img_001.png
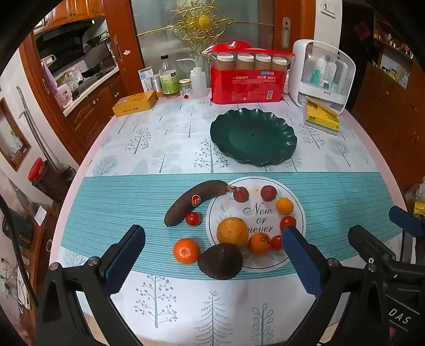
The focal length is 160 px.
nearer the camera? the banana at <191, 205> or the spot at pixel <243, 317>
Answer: the spot at pixel <243, 317>
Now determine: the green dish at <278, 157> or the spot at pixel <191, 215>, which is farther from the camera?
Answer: the green dish at <278, 157>
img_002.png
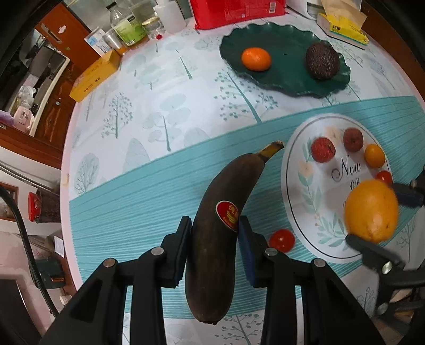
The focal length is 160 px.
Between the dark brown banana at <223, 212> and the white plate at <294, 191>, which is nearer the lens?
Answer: the dark brown banana
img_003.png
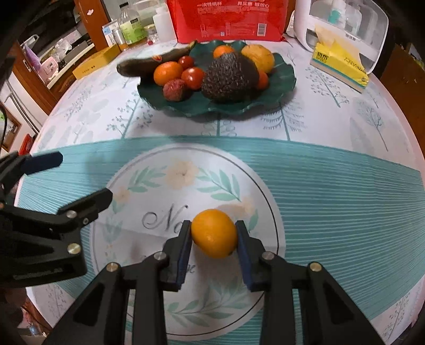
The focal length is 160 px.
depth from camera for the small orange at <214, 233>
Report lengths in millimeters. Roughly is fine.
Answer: 102mm
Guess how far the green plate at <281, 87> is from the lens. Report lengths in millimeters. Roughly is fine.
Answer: 172mm
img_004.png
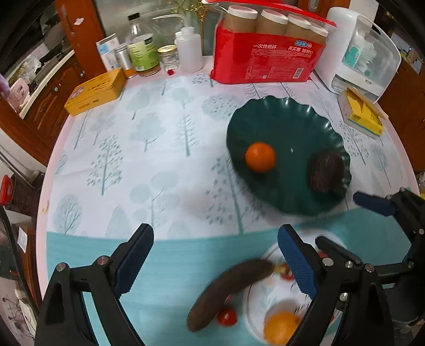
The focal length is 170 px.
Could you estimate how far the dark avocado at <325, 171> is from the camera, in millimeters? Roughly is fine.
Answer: 203mm
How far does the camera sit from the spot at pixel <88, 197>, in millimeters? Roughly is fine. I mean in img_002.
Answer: 241mm
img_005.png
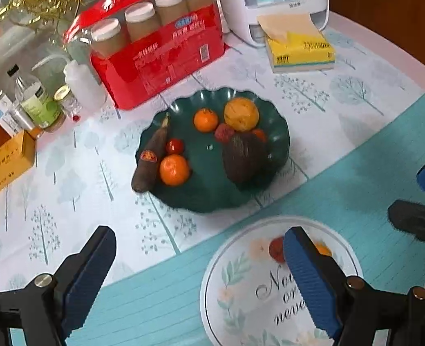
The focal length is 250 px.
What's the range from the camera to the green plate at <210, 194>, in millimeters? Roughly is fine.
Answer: 353mm
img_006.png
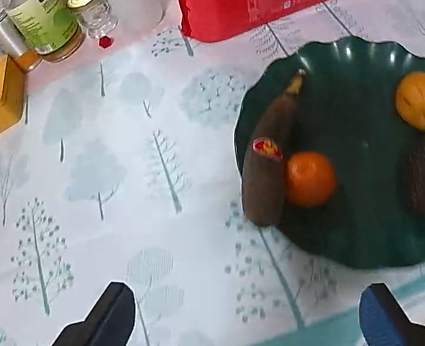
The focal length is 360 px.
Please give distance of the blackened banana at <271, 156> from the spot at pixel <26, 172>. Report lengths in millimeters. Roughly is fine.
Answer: 294mm
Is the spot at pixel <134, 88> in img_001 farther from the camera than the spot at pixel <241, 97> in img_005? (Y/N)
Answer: Y
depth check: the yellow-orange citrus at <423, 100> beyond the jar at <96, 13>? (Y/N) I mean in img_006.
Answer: N
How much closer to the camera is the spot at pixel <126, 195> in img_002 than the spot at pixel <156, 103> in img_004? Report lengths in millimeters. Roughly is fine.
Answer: 115mm
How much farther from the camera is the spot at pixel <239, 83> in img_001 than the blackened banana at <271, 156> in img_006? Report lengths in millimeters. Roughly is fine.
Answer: 205mm
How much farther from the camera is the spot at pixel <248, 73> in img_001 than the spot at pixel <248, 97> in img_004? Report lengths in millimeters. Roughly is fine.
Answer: 107mm
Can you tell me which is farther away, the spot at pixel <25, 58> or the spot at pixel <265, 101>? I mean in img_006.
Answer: the spot at pixel <25, 58>
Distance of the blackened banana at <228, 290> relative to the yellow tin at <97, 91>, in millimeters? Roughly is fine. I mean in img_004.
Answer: 493mm
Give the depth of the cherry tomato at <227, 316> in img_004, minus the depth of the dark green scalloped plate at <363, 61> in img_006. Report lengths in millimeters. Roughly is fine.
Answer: -189mm
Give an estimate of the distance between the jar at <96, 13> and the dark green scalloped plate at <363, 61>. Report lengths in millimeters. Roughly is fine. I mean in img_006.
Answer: 348mm
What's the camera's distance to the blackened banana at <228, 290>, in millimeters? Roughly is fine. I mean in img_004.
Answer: 160mm
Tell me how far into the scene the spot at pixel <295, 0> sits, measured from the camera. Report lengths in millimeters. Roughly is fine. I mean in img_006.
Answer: 393mm
